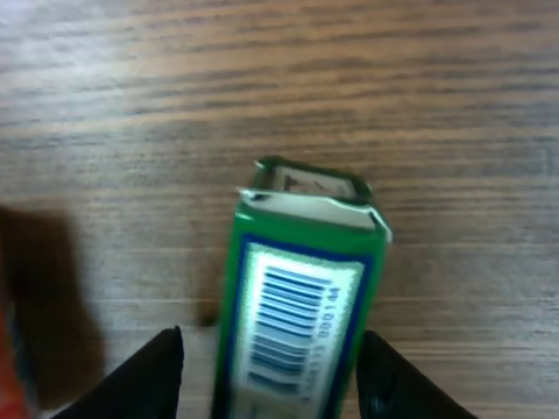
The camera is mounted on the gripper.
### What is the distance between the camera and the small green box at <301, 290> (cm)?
5.9 cm

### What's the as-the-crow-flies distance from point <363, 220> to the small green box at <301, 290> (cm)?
1.4 cm

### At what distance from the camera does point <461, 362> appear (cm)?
10.2 cm

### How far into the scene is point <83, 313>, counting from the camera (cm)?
10.5 cm

